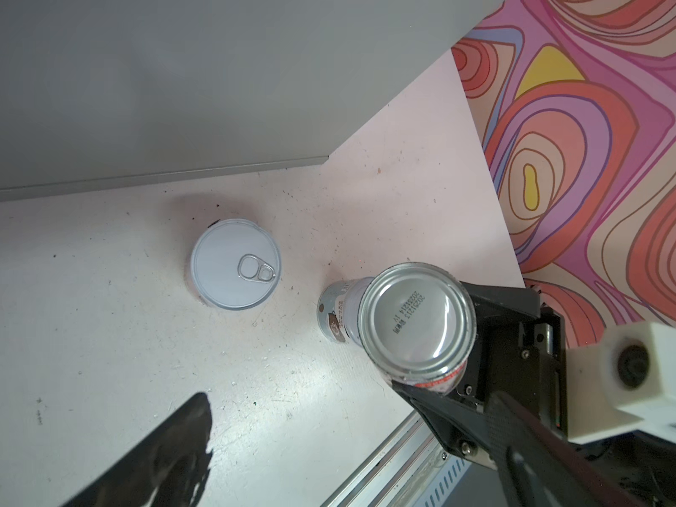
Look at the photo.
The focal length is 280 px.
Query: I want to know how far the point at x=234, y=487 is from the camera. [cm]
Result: The range from the camera to the point at x=234, y=487 is 28.0 cm.
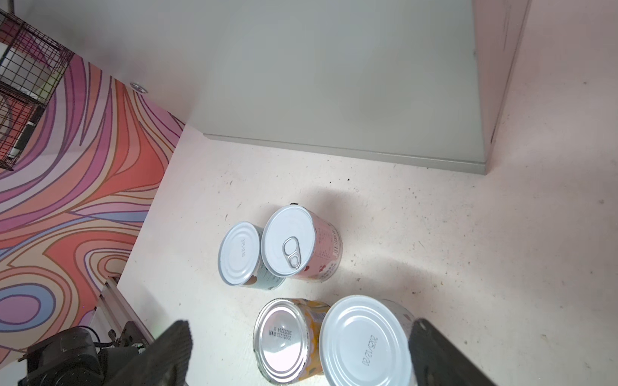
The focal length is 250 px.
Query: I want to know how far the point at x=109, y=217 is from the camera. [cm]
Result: The range from the camera to the point at x=109, y=217 is 63.3 cm.
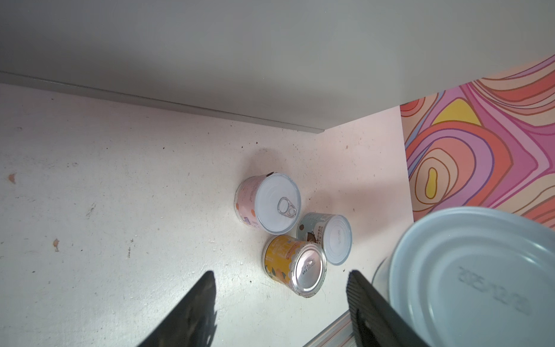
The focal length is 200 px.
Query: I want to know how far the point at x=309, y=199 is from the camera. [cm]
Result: The range from the camera to the point at x=309, y=199 is 38.1 cm.
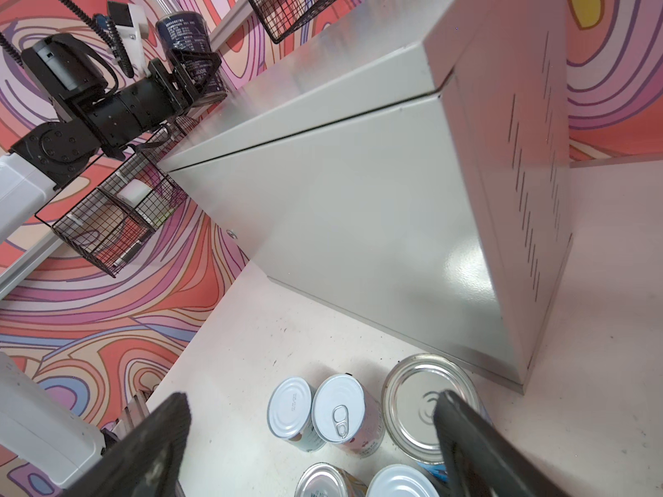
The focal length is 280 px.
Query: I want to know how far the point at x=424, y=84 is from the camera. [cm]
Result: The range from the camera to the point at x=424, y=84 is 12.5 cm.
